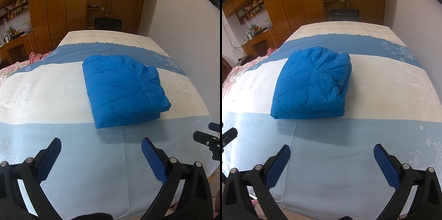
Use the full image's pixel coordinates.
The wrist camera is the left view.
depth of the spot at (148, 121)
0.326 metres.

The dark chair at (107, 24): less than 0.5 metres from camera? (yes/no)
No.

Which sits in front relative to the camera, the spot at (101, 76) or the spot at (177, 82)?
The spot at (101, 76).

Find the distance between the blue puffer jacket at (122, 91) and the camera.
0.285 metres.

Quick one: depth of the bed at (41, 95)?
0.327 metres.

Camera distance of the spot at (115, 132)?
0.291 metres.

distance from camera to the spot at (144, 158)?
0.258 metres.

